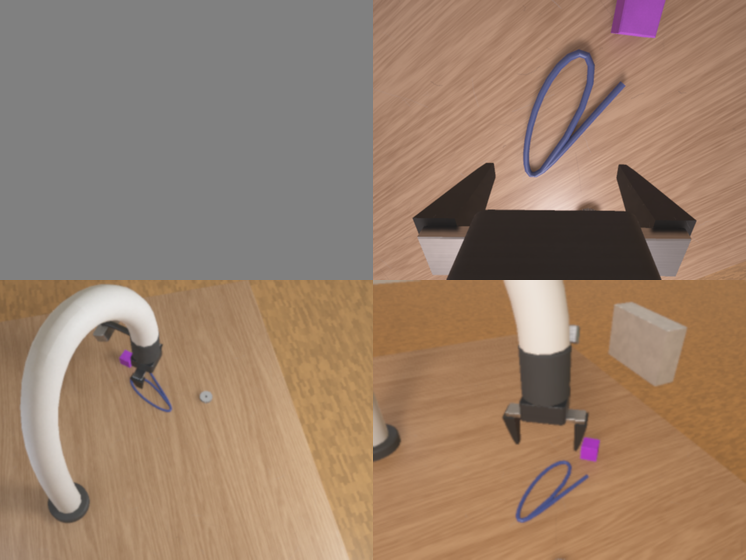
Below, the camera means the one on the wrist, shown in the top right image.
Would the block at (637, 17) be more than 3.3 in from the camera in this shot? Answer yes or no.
Yes
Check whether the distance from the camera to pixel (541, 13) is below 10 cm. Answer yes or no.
No
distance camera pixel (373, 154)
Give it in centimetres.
~24.2 cm
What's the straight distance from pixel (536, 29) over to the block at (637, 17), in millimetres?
~82 mm
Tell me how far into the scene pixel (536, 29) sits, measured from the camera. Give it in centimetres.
~19.0 cm
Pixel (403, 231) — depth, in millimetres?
~292 mm
